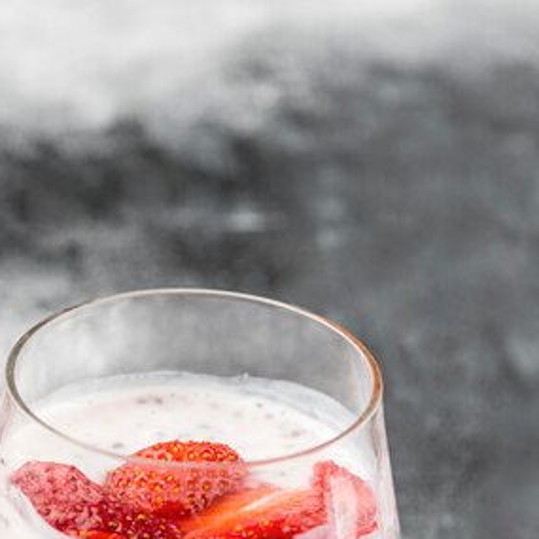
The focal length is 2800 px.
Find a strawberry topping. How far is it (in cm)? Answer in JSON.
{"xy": [205, 511], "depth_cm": 47.3}
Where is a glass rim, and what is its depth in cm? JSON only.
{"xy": [197, 292], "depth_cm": 52.2}
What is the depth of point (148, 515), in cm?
47.5
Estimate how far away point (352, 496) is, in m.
0.484
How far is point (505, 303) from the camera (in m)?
0.745
